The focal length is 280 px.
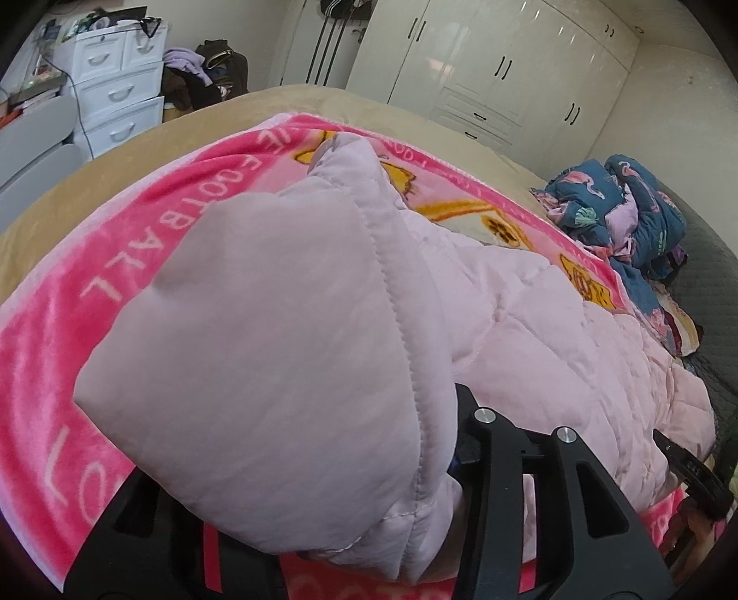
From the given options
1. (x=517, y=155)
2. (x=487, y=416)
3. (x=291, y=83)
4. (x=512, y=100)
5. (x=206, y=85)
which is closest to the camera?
(x=487, y=416)

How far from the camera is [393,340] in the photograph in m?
0.067

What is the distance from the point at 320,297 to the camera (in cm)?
6.2

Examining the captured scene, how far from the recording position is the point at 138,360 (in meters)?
0.043

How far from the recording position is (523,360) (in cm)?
13.8

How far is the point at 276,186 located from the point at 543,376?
14.48 inches

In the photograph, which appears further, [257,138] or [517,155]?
[517,155]

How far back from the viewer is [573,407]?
0.396 feet

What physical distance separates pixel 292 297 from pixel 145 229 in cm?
28.3

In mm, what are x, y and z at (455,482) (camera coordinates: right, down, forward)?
(23, 50, 61)

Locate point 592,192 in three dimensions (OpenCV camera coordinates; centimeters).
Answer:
(85.9, -38.8, 78.6)

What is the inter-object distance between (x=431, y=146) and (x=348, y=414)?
3.347 feet

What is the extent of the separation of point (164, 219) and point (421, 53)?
8.333 ft

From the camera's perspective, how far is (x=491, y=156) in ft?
4.078

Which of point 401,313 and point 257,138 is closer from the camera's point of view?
point 401,313

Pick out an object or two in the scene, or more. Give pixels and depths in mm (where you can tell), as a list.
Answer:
- beige bed [69,184]
- bright pink blanket [115,277]
- pale pink quilted jacket [530,323]: 162 mm

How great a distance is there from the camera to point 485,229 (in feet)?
1.620

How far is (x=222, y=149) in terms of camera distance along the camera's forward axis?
35.3 centimetres
